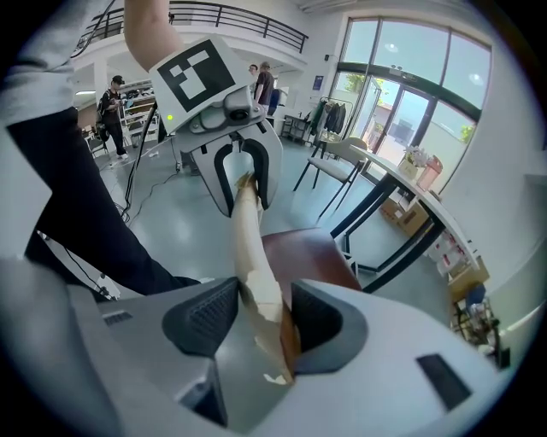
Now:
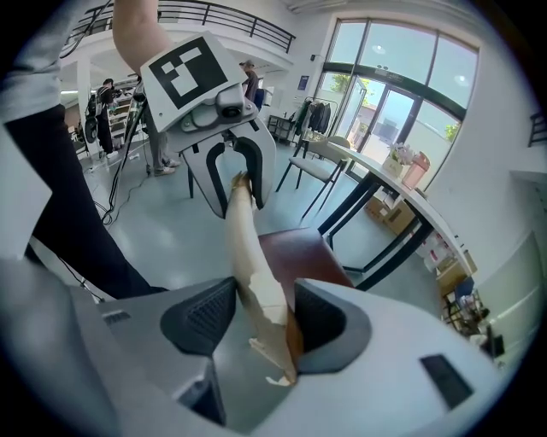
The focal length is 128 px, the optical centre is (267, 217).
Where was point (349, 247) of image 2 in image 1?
[364, 246]
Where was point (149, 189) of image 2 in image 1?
[173, 184]
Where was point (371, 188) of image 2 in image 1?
[387, 190]
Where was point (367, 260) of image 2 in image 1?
[382, 260]
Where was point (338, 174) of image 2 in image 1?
[355, 175]
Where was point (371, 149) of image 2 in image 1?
[386, 150]
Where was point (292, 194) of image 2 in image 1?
[309, 193]
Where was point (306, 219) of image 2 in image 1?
[322, 219]
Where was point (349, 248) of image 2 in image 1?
[365, 248]
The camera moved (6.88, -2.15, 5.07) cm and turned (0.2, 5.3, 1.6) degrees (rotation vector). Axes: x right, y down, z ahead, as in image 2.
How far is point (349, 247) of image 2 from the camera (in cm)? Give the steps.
In image 1: (364, 246)
Lens distortion: too large to triangulate
Estimated depth ~ 120.8 cm
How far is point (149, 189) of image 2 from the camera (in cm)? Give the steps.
In image 1: (173, 184)
Lens distortion: too large to triangulate
Estimated depth ~ 110.2 cm
